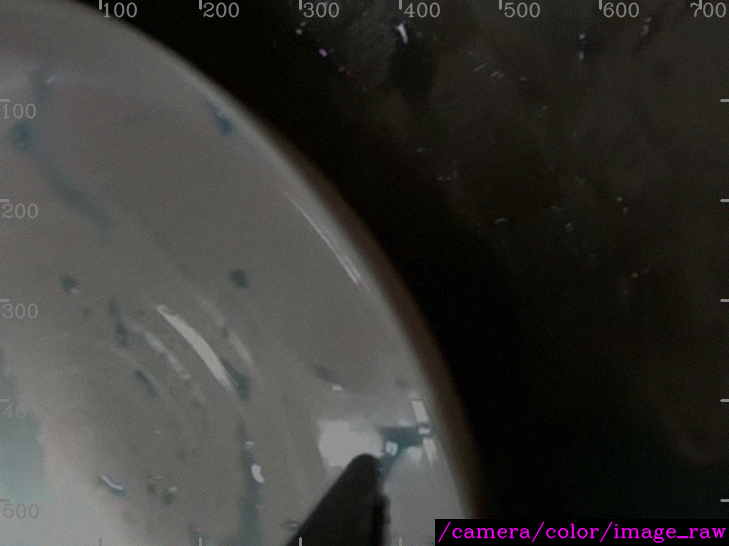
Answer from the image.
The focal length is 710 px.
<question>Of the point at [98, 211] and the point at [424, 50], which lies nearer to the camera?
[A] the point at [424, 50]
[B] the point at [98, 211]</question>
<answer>[A] the point at [424, 50]</answer>
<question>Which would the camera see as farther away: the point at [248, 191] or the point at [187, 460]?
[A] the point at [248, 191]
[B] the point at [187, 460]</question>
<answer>[B] the point at [187, 460]</answer>
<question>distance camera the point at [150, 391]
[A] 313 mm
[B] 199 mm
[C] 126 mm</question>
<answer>[C] 126 mm</answer>
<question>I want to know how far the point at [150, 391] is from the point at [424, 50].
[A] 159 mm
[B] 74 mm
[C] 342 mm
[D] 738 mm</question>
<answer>[B] 74 mm</answer>
